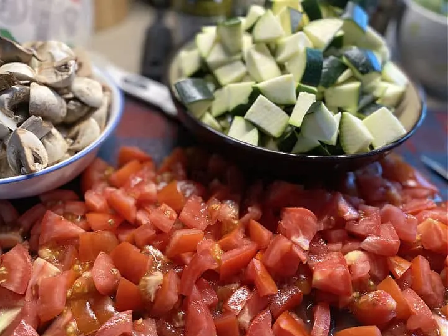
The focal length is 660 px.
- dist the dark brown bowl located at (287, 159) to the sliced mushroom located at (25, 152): 173 millimetres
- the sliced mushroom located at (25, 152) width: 29 millimetres
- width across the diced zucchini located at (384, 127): 26 millimetres
